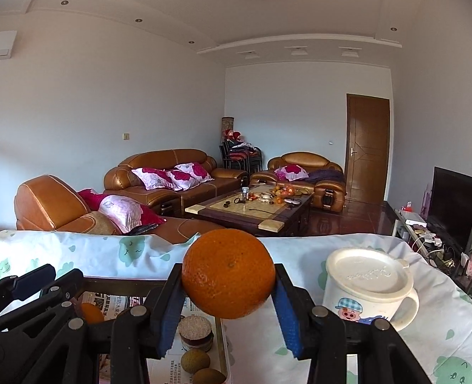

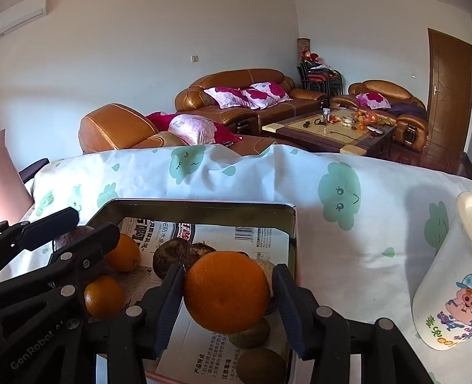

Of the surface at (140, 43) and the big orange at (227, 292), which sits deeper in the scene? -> The surface at (140, 43) is further away.
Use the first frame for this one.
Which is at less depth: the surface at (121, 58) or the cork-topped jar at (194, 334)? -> the cork-topped jar at (194, 334)
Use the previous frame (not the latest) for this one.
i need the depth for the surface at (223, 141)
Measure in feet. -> About 14.2 ft from the camera.
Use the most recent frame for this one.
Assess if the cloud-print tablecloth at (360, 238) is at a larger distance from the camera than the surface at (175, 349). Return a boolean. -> True
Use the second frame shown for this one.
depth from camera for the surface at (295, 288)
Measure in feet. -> Somewhere near 0.3 ft.
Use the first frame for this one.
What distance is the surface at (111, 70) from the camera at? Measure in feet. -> Maybe 7.3 ft.
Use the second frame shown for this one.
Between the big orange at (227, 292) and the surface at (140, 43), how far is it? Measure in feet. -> approx 9.0 ft
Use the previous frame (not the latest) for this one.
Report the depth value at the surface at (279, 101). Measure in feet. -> 13.8 ft from the camera.
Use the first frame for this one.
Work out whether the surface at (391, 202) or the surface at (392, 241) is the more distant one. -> I'd go with the surface at (391, 202).
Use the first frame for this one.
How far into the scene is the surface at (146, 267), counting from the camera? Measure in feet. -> Roughly 0.9 ft.
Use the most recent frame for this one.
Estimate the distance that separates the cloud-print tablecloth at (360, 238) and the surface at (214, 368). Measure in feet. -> ~0.6 ft
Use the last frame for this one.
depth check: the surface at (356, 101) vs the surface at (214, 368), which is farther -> The surface at (356, 101).
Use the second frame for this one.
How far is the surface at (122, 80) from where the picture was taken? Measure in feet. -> Its depth is about 6.4 ft.
